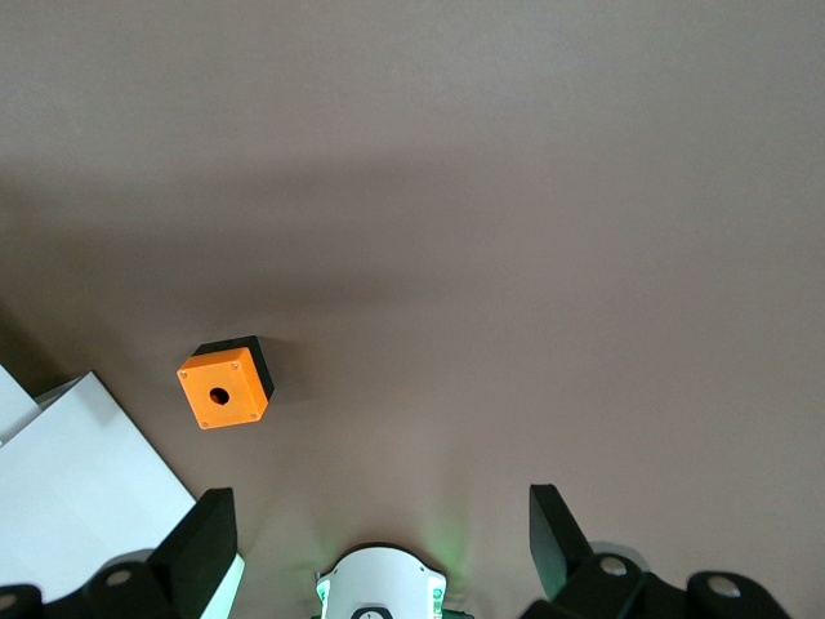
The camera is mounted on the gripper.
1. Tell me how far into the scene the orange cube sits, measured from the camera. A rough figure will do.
The camera is 0.53 m from the orange cube.
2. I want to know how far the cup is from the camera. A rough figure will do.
I can't find the cup in this picture.
